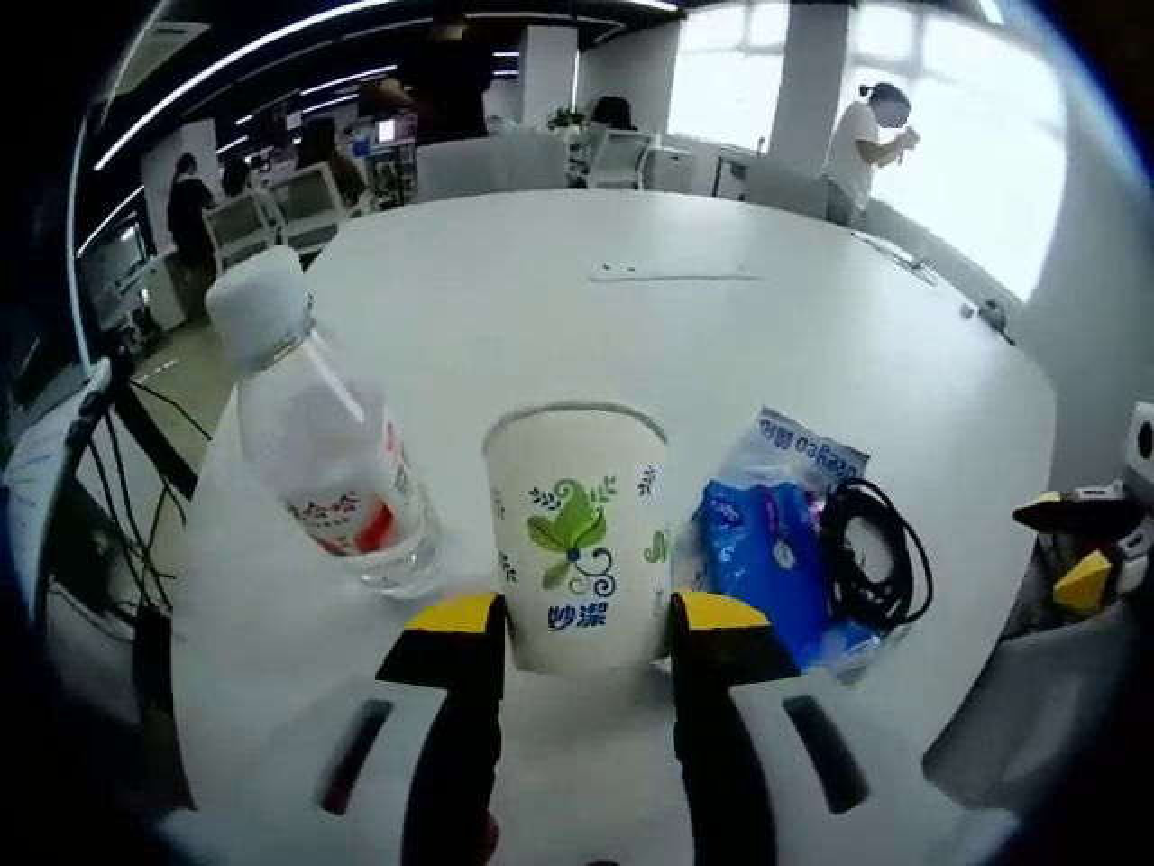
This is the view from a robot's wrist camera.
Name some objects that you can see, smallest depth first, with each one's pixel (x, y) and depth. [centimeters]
1. clear plastic bottle: [321, 437]; 9.5 cm
2. black coiled cable: [880, 607]; 16.3 cm
3. blue tissue packet: [761, 549]; 19.0 cm
4. white office chair: [467, 166]; 84.1 cm
5. white office chair: [534, 159]; 89.1 cm
6. white office chair: [770, 184]; 132.2 cm
7. green potted plant: [567, 119]; 257.1 cm

